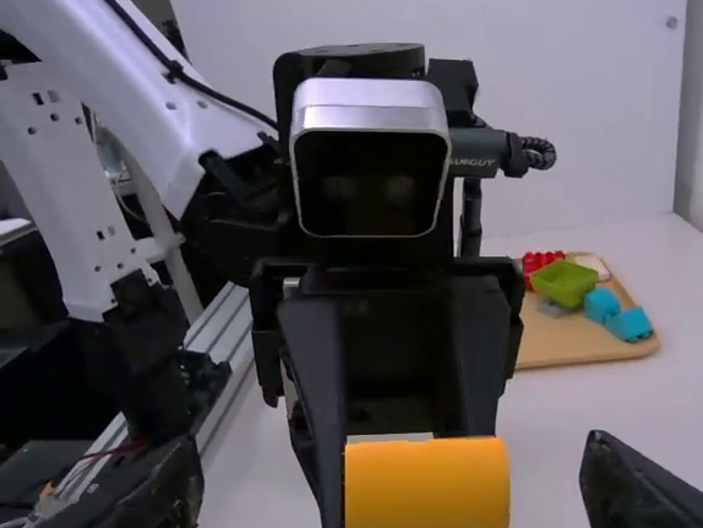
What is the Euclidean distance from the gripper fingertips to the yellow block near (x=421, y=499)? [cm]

1.0 cm.

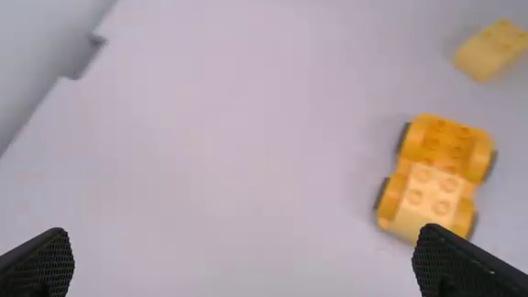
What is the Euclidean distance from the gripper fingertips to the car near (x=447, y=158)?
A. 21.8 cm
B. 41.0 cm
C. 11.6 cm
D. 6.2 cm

A

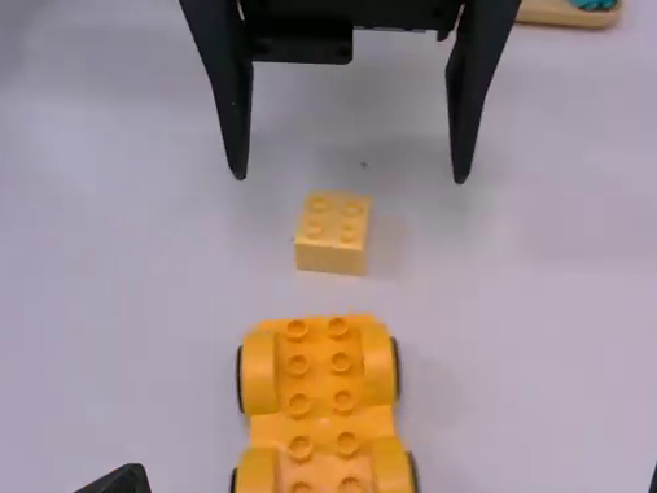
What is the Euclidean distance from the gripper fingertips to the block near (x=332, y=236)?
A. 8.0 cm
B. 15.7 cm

B

